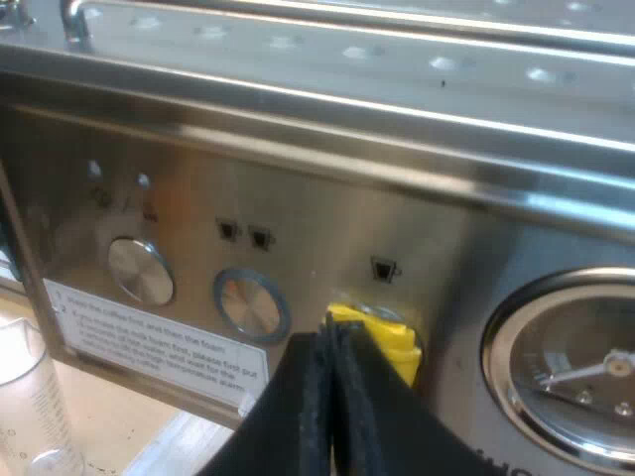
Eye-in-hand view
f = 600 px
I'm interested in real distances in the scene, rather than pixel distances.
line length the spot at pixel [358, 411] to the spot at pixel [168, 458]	31.2 centimetres
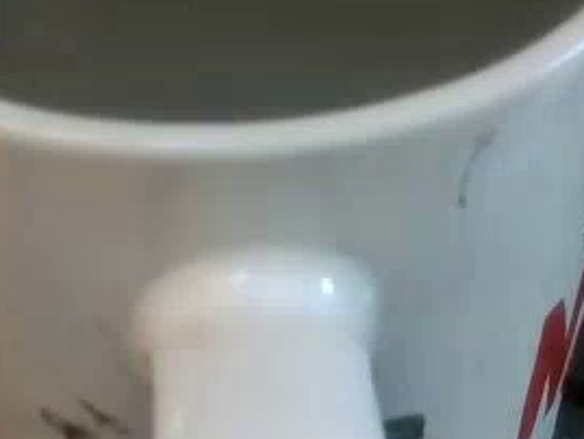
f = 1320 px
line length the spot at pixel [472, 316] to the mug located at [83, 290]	3.6 centimetres
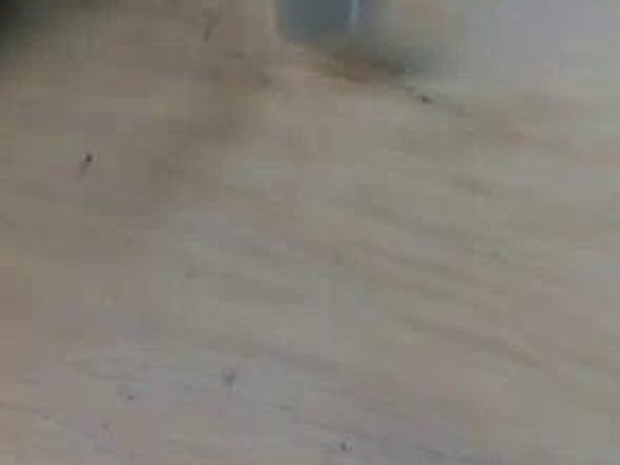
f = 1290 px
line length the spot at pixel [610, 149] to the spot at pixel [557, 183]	1.4 centimetres
